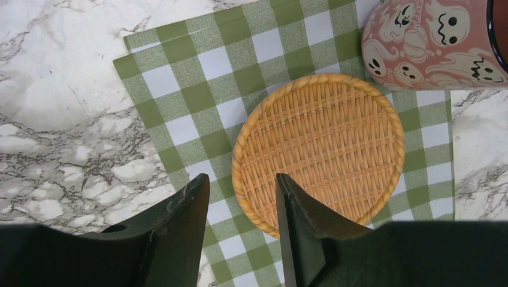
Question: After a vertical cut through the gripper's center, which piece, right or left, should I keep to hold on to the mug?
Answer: Right

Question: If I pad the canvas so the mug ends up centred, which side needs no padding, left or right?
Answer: Left

